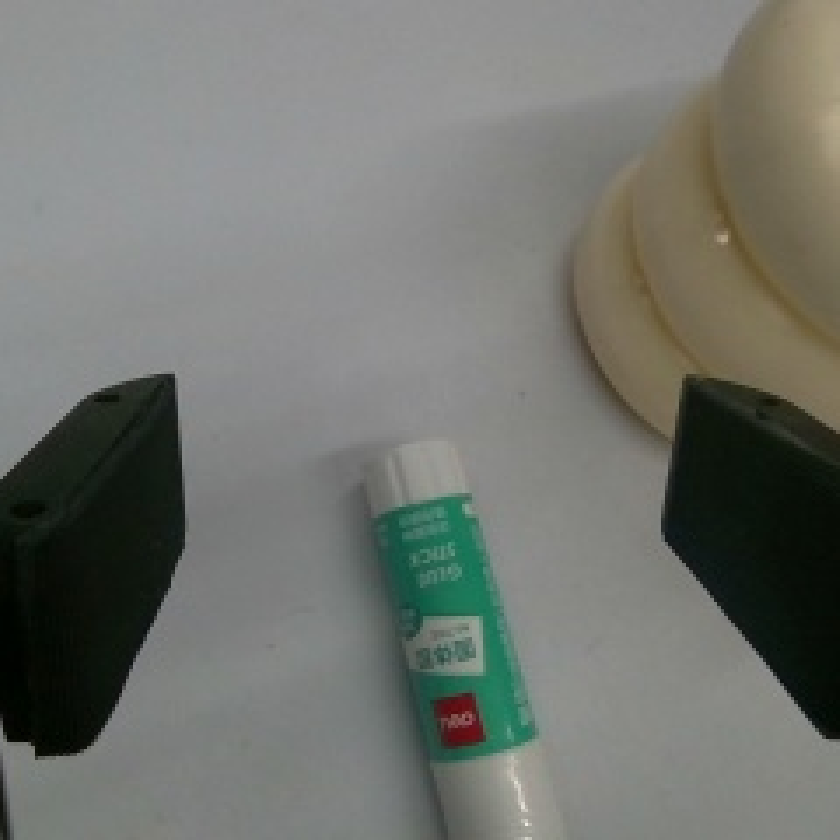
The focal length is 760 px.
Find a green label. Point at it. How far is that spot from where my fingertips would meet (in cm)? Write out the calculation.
Where the fingertips would meet: at (446, 434), depth ≈ 11.2 cm
Green label: at (467, 687), depth ≈ 16.7 cm
Forward = object depth - fingertip depth = 16.7 - 11.2 = 5.5 cm
Right of the fingertips ≈ 1.0 cm
Down from the fingertips ≈ 5.7 cm
Total distance = √(forward² + right² + down²) = √(5.5² + 1.0² + 5.7²) = 8.0 cm
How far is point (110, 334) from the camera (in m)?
0.20
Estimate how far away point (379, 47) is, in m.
0.25
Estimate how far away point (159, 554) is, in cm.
9.6
